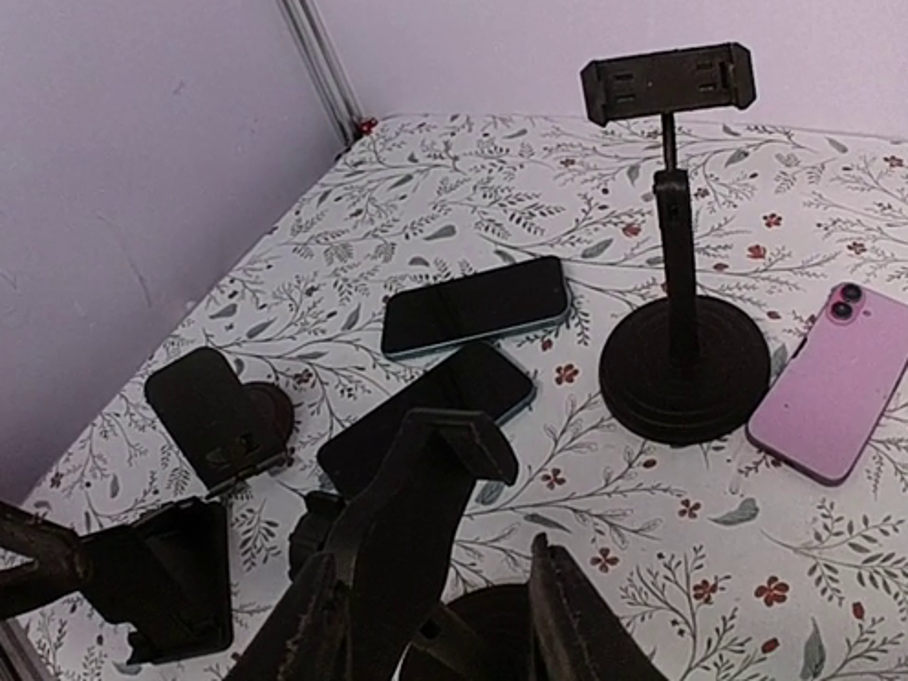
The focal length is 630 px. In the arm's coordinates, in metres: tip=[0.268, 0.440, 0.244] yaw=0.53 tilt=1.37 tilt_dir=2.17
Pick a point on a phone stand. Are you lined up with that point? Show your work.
Phone stand: at (685, 359)
Where the gripper would land if it went straight down: below the image
Gap right in the image ≈ 0.092 m
Gap up in the image ≈ 0.200 m
Image right, in the arm's axes = (cos(yaw), sin(yaw)) = (cos(0.53), sin(0.53)) = (0.863, 0.506)
Image up, in the arm's axes = (-sin(yaw), cos(yaw)) = (-0.506, 0.863)
Move = gap right · image right + gap up · image up = 0.092 · (0.863, 0.506) + 0.200 · (-0.506, 0.863) = (-0.022, 0.219) m
New position = tip + move = (0.268, 0.440) + (-0.022, 0.219) = (0.246, 0.659) m
Length of the move = √((-0.022)² + 0.219²) = 0.220 m
Lined up (within 0.02 m)? 0.220 ≥ 0.02, so no
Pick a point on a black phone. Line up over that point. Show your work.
Black phone: at (476, 379)
Where the gripper would land if it went straight down: below the image
Gap right in the image ≈ -0.042 m
Gap up in the image ≈ 0.238 m
Image right, in the arm's axes = (cos(yaw), sin(yaw)) = (cos(0.53), sin(0.53)) = (0.863, 0.506)
Image up, in the arm's axes = (-sin(yaw), cos(yaw)) = (-0.506, 0.863)
Move = gap right · image right + gap up · image up = -0.042 · (0.863, 0.506) + 0.238 · (-0.506, 0.863) = (-0.157, 0.184) m
New position = tip + move = (0.268, 0.440) + (-0.157, 0.184) = (0.111, 0.624) m
Length of the move = √((-0.157)² + 0.184²) = 0.242 m
Lined up before moving (within 0.02 m)? 0.242 ≥ 0.02, so no
